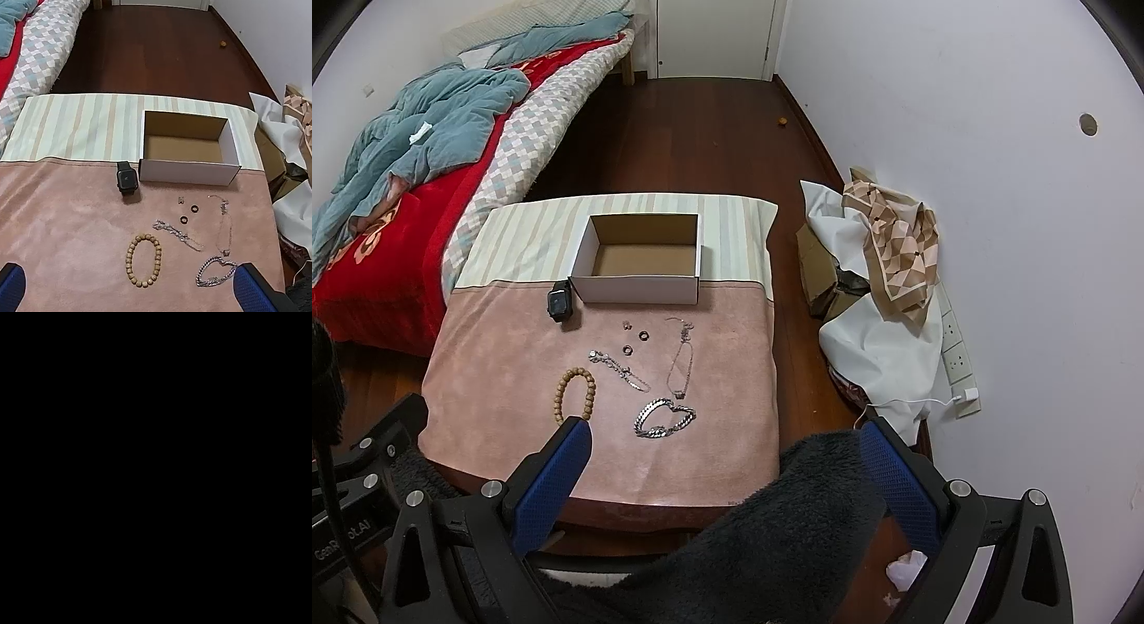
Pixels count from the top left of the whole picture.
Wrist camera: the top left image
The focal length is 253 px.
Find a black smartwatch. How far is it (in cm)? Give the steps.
Pixel: (127, 177)
Opposite edges: (126, 161), (129, 195)
Apparent size = √((129 - 126)² + (195 - 161)²) = 34 px
Physical size ≈ 6.1 cm
Depth = focal length · physical size / apparent size = 253 · 6.1 / 34 = 45.4 cm
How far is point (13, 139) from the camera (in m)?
0.515
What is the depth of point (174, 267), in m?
0.392
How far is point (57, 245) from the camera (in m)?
0.405
